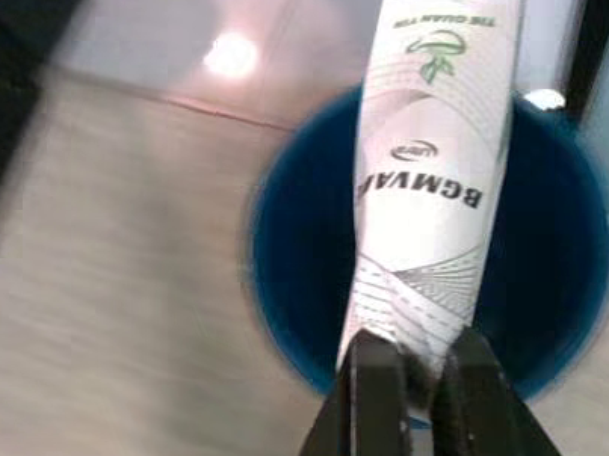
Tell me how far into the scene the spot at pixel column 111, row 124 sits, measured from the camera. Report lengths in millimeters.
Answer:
997 mm
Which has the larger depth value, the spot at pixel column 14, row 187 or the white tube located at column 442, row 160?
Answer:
the spot at pixel column 14, row 187
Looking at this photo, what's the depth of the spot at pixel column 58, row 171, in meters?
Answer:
0.997 m
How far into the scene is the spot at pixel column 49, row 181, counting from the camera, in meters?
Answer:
0.996 m
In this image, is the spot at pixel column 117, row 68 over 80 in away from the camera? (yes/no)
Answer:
no
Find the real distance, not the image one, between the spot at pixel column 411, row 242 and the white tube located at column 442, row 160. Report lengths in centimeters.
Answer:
2.0 cm
